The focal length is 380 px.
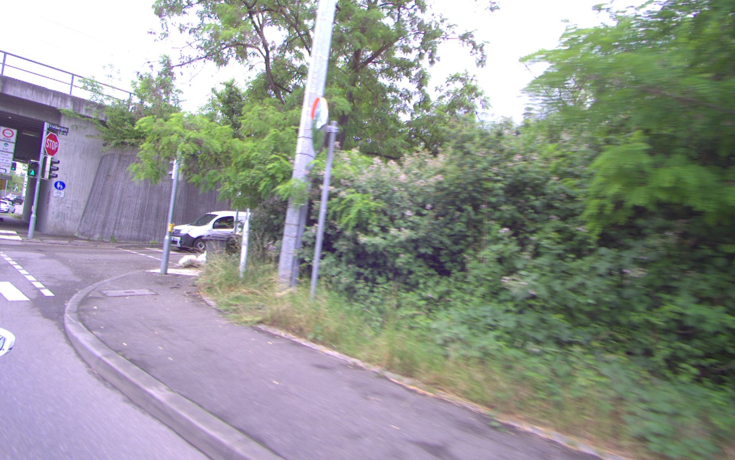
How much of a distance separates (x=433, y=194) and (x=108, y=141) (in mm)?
16886

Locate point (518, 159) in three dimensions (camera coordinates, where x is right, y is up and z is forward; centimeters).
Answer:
(223, 117, 565)

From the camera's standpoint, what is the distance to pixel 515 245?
5125 millimetres

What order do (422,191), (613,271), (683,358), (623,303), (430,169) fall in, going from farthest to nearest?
(430,169)
(422,191)
(613,271)
(623,303)
(683,358)

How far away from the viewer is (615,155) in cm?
350

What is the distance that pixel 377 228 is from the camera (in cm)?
596

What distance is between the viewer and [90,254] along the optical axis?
12.2 metres

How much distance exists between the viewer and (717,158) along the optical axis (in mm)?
4150

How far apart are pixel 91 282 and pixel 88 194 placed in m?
13.2

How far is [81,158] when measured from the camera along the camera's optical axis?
17.8m

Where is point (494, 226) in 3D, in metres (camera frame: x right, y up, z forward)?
(1.83, 0.19, 5.53)

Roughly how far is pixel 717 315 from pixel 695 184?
1223 mm

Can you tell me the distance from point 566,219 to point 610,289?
4.10ft

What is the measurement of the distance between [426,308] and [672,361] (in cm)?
311

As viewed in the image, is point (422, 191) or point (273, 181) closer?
point (422, 191)

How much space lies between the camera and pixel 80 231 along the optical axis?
56.9 feet

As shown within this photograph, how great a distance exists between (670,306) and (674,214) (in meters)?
1.09

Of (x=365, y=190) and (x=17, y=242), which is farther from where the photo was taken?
(x=17, y=242)

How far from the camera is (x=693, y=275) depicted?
4070mm

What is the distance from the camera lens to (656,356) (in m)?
4.54

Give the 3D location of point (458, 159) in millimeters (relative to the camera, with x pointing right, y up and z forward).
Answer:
(1562, 1364, 6637)

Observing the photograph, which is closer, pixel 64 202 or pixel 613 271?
pixel 613 271

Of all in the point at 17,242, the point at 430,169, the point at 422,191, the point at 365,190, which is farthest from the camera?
the point at 17,242
